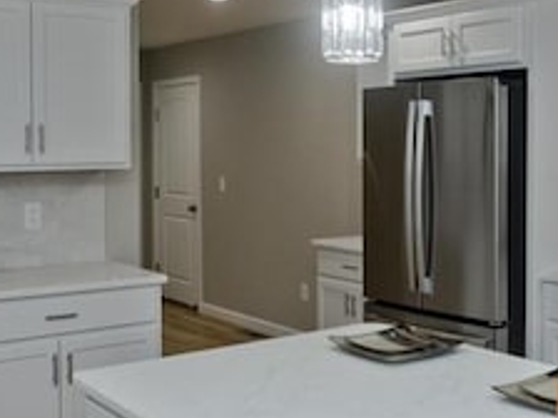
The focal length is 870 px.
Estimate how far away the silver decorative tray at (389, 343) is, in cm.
236.7
